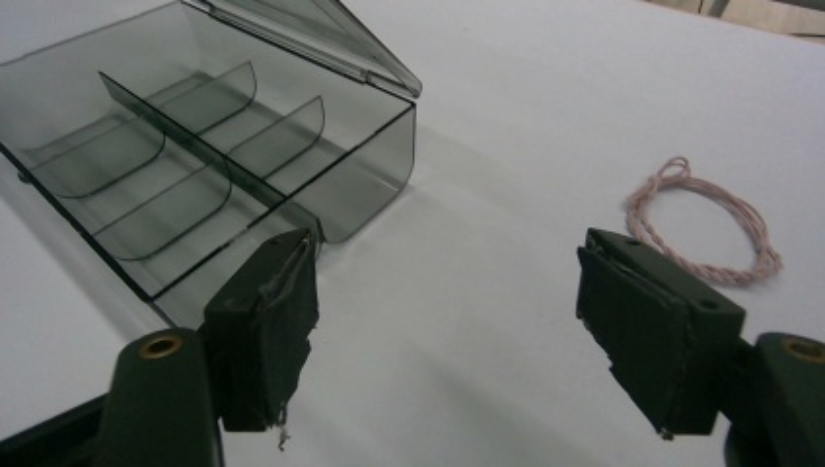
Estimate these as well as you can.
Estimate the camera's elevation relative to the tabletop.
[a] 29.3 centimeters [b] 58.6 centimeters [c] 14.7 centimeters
c
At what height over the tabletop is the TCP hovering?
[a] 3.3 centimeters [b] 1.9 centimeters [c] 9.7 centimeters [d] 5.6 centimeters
d
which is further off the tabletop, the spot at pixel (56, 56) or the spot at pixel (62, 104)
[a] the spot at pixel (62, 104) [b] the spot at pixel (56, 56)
b
